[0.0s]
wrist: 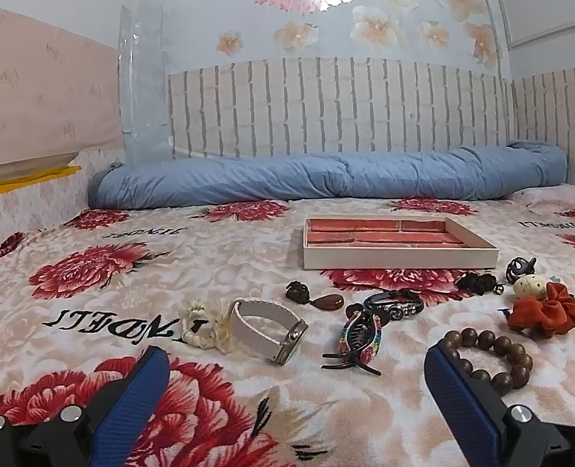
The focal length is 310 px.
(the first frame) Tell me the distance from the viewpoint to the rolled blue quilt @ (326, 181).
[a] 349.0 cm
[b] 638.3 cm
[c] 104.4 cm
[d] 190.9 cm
c
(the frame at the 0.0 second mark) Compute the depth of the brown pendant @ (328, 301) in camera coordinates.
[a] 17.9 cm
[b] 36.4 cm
b
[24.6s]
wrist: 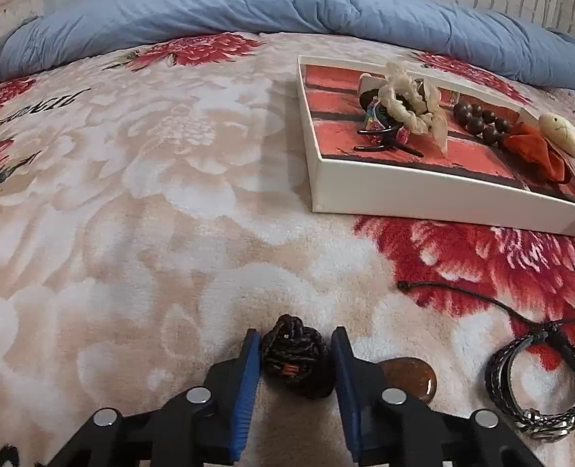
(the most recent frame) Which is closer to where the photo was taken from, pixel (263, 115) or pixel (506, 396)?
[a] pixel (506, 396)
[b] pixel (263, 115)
a
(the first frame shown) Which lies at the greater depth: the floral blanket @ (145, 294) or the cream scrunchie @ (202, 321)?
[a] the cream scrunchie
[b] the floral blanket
b
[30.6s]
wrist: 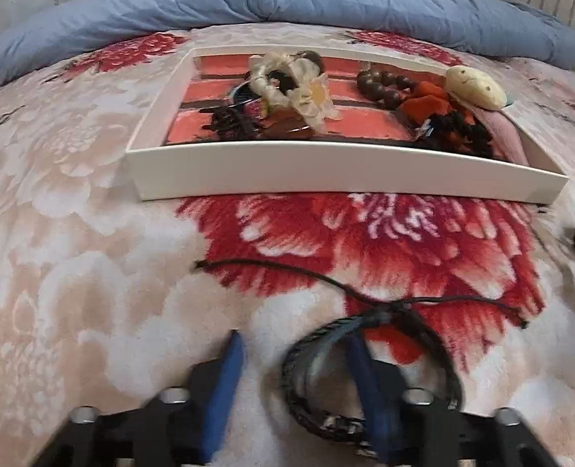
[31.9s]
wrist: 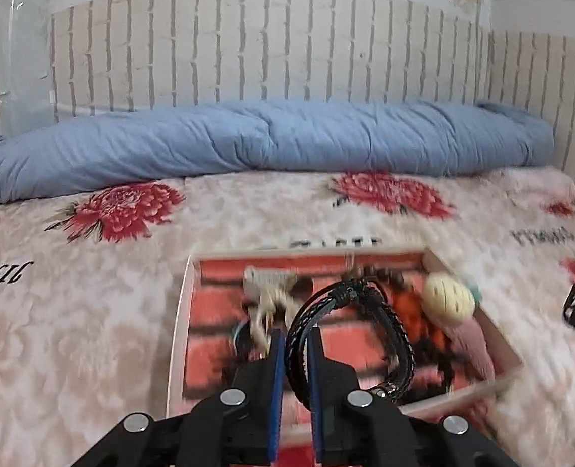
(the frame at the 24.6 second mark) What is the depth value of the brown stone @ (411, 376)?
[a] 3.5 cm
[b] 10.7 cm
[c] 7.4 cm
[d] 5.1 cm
b
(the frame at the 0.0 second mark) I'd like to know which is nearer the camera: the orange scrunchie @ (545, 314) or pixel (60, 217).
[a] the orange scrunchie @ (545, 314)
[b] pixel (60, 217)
a
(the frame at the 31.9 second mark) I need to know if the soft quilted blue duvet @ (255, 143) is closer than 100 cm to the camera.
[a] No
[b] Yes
b
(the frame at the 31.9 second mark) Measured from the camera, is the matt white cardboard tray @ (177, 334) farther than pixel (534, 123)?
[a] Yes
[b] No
b
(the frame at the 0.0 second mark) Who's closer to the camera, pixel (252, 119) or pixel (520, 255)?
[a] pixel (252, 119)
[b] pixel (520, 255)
b
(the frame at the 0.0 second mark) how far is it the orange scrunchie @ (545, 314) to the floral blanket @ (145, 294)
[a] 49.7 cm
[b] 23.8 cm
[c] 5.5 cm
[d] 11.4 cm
a
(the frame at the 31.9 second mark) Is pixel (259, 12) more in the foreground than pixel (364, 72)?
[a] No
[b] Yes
b
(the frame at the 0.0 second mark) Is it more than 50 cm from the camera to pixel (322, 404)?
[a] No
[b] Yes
a
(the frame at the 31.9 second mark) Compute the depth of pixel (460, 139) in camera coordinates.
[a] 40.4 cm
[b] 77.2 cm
b
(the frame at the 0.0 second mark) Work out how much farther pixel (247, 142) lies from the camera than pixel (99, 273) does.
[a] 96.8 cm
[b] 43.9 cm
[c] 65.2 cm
a
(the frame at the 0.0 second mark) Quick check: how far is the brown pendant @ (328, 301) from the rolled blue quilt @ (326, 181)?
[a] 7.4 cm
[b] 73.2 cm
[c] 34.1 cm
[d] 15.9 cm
b
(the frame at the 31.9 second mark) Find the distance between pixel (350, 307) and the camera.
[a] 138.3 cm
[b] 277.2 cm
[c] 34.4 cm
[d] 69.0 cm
c
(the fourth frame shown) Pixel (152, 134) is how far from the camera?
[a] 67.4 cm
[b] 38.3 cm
a
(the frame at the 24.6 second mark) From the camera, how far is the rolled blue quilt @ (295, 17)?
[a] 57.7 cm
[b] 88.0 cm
a
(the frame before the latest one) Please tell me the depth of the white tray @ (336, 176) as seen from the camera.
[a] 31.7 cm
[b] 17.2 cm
b
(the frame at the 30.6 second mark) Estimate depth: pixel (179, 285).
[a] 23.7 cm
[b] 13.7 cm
b
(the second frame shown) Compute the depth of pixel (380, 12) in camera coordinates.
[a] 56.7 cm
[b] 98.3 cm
a
